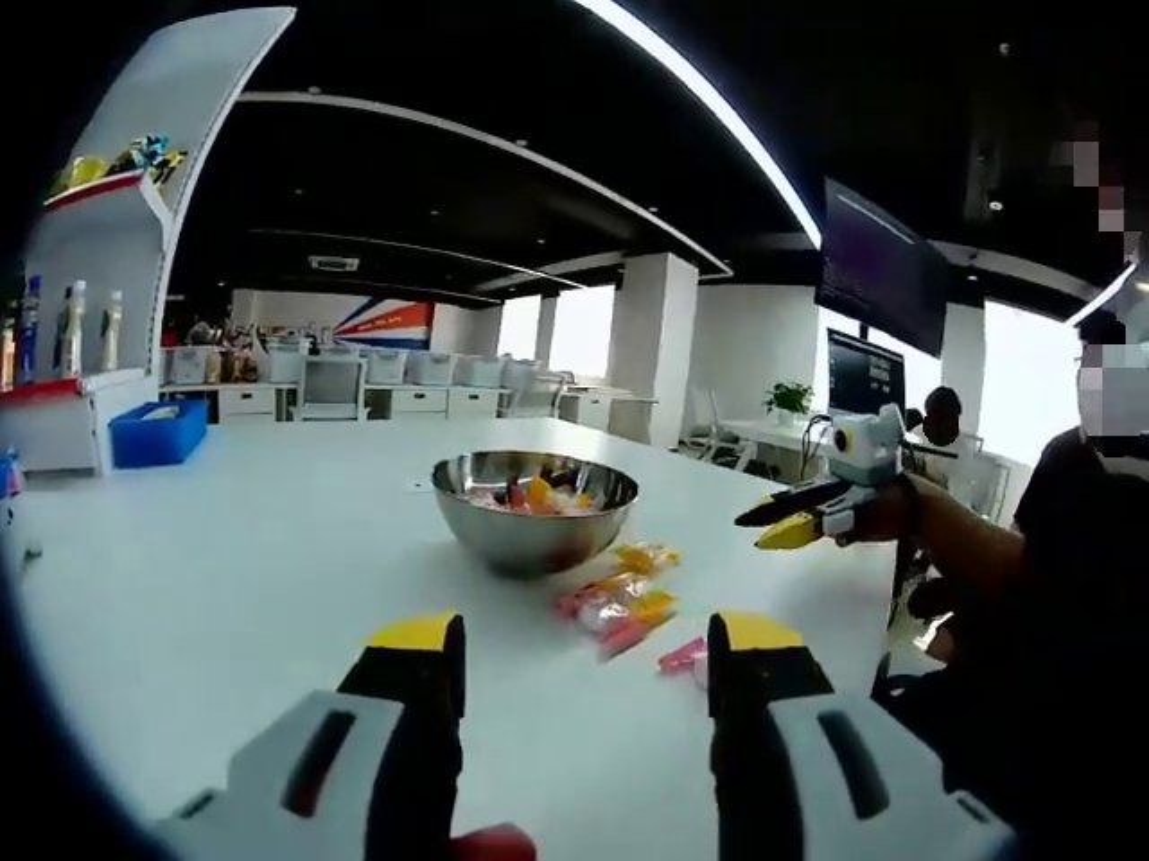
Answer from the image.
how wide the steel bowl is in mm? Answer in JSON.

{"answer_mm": 155}

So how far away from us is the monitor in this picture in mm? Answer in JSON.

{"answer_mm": 709}

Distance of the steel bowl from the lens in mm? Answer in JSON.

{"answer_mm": 277}

